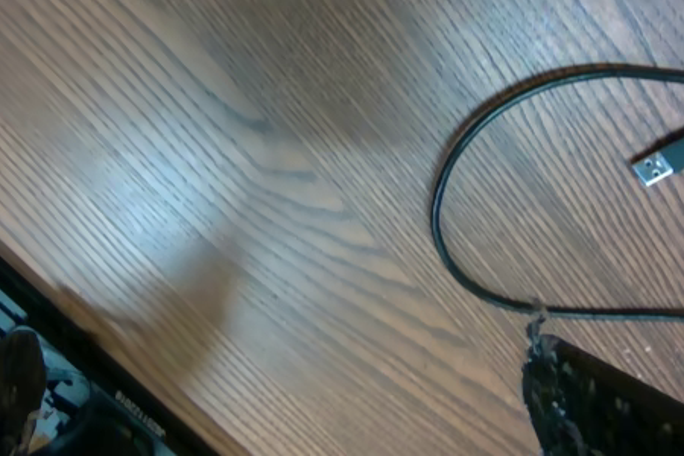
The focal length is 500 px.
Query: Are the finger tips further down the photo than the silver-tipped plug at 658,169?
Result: Yes.
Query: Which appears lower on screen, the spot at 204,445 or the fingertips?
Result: The spot at 204,445.
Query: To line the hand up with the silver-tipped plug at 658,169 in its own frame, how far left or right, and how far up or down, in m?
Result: Right by 0.180 m; down by 0.026 m.
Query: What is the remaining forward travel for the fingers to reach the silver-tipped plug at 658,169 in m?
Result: 0.146 m.
